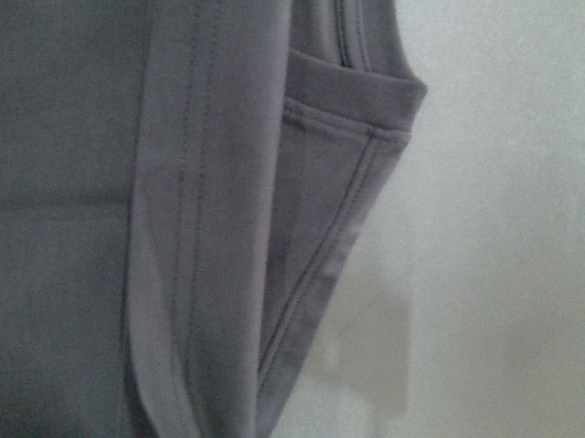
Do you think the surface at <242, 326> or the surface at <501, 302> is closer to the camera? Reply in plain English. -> The surface at <242, 326>.
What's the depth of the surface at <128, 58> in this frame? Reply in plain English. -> It's about 0.137m away.
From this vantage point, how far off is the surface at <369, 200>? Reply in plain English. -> Roughly 0.156m.
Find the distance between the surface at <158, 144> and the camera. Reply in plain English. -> Somewhere near 0.139m.
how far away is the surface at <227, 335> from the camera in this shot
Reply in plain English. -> Estimated at 0.141m.
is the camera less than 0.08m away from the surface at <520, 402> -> no
